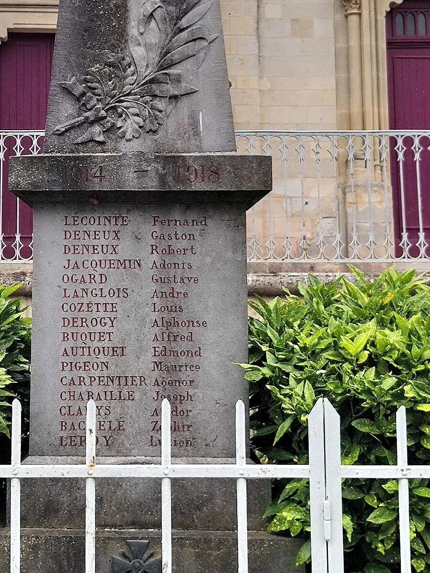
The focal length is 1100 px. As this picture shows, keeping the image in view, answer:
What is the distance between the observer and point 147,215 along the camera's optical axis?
5083 mm

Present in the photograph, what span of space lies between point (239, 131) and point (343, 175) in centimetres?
186

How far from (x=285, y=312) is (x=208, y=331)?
98 centimetres

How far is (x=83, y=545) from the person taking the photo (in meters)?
4.78

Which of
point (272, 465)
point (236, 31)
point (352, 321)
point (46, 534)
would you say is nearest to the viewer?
point (272, 465)

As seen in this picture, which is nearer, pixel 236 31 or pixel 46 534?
pixel 46 534

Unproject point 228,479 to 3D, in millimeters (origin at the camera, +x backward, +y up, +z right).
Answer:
(-4988, -838, 52)

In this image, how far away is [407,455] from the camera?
4041 mm

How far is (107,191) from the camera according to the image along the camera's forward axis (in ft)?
16.4

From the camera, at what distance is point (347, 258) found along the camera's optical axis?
495 inches

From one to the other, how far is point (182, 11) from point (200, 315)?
1480 millimetres

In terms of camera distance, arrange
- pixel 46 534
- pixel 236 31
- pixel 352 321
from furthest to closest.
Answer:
pixel 236 31, pixel 352 321, pixel 46 534

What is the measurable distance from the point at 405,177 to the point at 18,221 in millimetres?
5246

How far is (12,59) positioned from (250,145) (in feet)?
12.1

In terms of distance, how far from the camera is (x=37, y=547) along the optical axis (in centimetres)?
476

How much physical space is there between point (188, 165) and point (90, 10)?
3.19 feet

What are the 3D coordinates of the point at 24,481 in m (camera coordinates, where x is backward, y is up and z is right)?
(-4.90, -0.85, -0.84)

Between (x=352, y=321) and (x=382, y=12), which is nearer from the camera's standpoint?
(x=352, y=321)

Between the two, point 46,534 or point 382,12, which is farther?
point 382,12

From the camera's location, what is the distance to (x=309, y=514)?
178 inches

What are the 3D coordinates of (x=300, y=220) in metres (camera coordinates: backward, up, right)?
(-12.64, 0.76, 0.97)

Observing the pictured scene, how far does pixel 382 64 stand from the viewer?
13588 mm

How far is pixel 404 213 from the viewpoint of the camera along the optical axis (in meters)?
12.2
